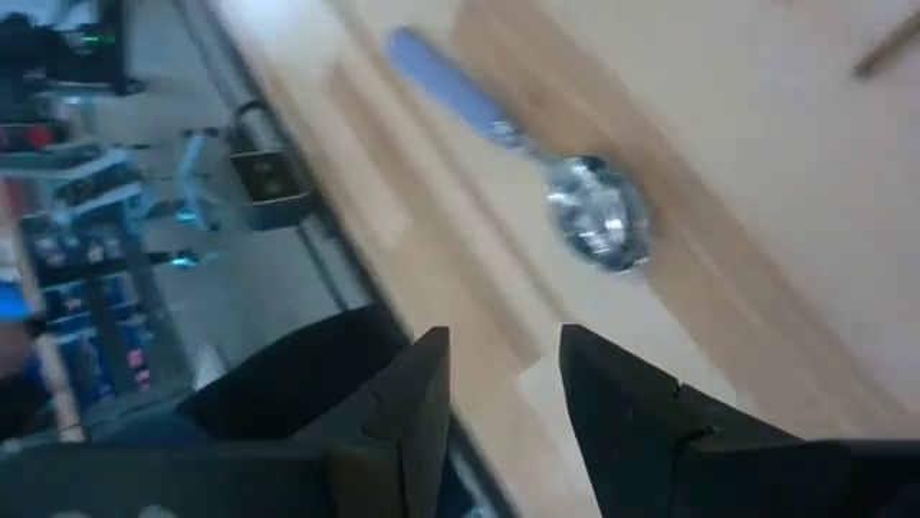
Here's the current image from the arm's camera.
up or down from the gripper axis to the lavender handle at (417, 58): Up.
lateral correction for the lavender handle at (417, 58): Left.
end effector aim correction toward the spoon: 3.5 cm right, then 1.8 cm up.
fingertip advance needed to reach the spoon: 6.2 cm.
